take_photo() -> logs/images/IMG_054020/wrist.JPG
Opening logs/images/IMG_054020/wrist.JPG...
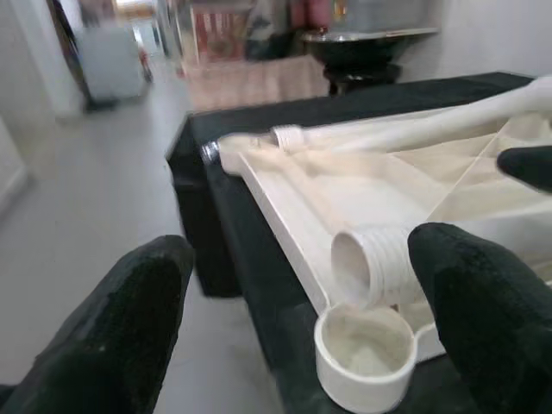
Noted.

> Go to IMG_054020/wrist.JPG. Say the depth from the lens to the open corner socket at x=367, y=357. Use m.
0.202 m.
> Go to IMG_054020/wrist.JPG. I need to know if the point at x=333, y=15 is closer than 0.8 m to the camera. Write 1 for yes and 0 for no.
0
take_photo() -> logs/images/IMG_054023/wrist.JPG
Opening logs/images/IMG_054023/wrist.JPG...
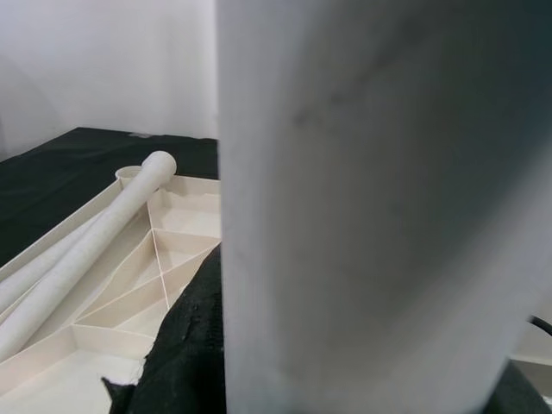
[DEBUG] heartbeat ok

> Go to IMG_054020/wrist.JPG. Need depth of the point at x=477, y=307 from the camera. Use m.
0.070 m.
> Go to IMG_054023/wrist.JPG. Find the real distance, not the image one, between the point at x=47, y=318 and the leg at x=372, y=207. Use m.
0.354 m.
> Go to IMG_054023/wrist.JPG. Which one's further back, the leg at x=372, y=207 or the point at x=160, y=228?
The point at x=160, y=228.
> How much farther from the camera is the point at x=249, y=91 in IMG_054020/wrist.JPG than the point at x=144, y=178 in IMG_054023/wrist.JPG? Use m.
0.854 m.
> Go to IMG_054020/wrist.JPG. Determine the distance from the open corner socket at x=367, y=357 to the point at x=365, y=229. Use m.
0.074 m.
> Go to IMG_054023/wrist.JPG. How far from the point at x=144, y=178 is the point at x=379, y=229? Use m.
0.470 m.
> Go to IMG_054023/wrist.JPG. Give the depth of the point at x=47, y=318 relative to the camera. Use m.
0.310 m.
